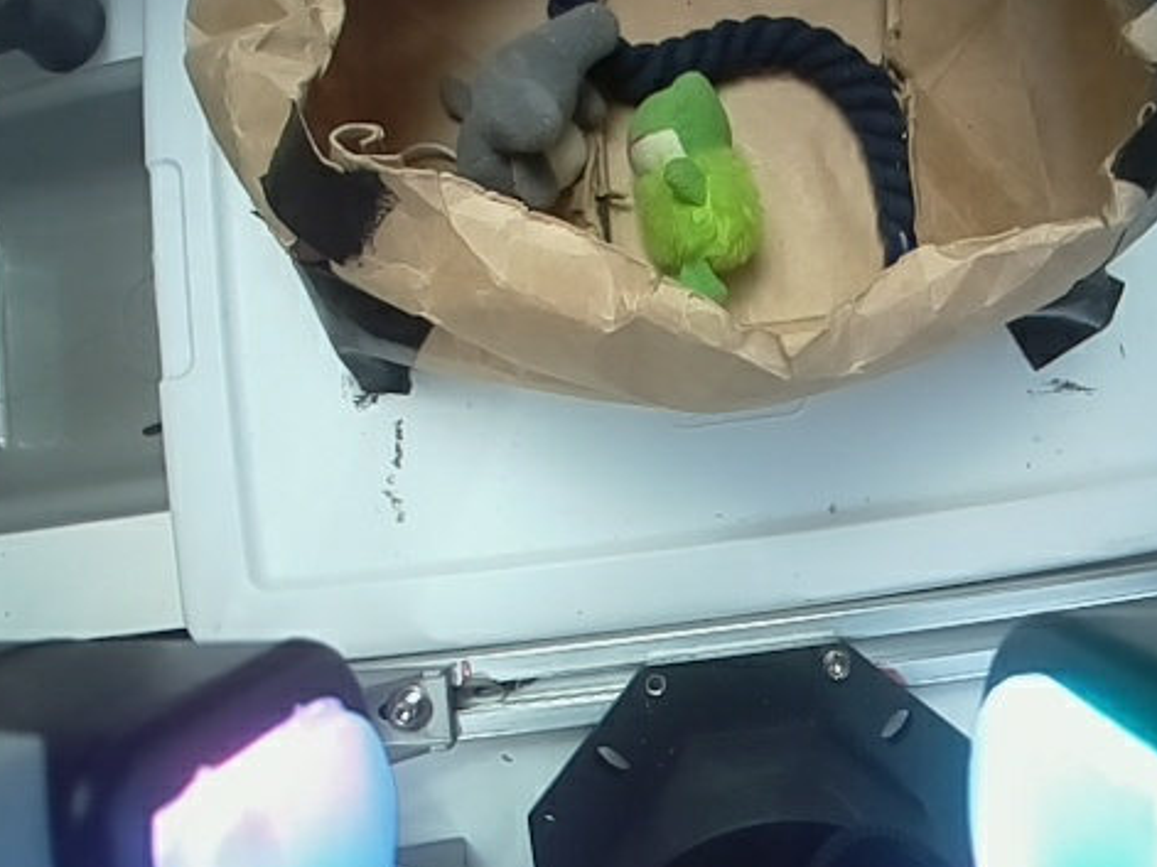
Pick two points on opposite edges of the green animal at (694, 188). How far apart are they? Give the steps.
Real size ≈ 3.7 cm
Endpoints: (637, 200), (753, 177)
Apparent size = √((753 - 637)² + (200 - 177)²) = 118 px
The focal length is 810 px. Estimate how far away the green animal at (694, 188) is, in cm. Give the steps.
Distance = focal length · real size / apparent size = 810 · 3.7 / 118 = 25.4 cm
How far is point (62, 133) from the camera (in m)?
0.35
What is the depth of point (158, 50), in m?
0.32
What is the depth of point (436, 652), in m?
0.28
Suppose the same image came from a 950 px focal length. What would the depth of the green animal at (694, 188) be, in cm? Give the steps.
Distance = focal length · real size / apparent size = 950 · 3.7 / 118 = 29.8 cm
